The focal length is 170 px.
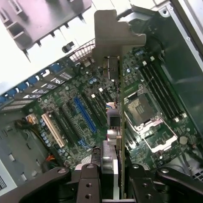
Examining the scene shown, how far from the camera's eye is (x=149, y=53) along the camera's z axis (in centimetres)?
38.2

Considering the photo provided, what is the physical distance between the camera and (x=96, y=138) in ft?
1.274

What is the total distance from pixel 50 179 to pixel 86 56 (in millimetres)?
299

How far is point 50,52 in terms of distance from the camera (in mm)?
236

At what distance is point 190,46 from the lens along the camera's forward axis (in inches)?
9.36

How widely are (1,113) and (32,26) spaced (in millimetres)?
222

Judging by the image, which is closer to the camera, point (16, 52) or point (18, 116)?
point (18, 116)

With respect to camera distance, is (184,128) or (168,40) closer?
(168,40)

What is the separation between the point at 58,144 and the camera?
0.389m

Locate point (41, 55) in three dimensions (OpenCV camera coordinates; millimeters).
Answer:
(-146, -113, 405)

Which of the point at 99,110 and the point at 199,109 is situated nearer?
the point at 199,109

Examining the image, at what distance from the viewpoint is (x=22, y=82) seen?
26.6 cm

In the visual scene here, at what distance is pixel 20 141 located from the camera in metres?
0.317

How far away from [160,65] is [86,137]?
9.41 inches

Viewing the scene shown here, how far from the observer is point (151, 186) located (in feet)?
0.268

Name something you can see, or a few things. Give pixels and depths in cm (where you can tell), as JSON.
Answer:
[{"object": "gpu", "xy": [113, 122]}, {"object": "bracket", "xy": [113, 35]}, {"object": "green motherboard", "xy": [73, 127], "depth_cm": 38.8}]

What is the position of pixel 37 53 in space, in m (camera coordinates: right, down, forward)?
(-0.155, -0.117, 0.405)

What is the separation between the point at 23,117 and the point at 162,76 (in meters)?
0.333
